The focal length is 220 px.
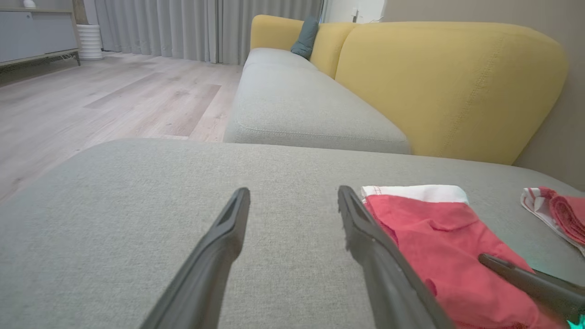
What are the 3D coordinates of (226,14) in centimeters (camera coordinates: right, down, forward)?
(-92.9, -223.0, 305.5)

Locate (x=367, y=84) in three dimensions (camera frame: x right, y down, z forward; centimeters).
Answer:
(36.3, -43.4, 107.4)

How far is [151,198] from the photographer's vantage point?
260 mm

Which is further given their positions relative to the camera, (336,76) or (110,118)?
(336,76)

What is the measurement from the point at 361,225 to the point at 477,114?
699 mm

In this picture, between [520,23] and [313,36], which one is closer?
[520,23]

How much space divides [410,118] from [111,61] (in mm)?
3303

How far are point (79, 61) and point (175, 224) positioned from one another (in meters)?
3.127

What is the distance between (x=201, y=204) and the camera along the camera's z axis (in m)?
0.260

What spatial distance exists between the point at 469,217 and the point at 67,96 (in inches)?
87.23

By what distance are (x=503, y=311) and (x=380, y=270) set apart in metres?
0.188

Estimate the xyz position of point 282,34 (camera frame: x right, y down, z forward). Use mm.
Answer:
(-114, -1552, 2448)

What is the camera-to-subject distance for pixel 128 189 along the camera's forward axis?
270mm

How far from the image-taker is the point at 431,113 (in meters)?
0.667

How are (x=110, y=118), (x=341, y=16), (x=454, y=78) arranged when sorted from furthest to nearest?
(x=341, y=16) > (x=110, y=118) > (x=454, y=78)

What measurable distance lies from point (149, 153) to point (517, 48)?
0.824 meters

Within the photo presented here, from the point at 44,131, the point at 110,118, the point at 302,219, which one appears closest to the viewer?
the point at 302,219

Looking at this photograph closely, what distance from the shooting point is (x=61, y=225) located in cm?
21.5

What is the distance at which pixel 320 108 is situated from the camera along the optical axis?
2.295 ft

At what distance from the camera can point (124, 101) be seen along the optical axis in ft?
4.977

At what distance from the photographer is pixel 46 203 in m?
0.241

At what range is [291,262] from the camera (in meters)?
0.211
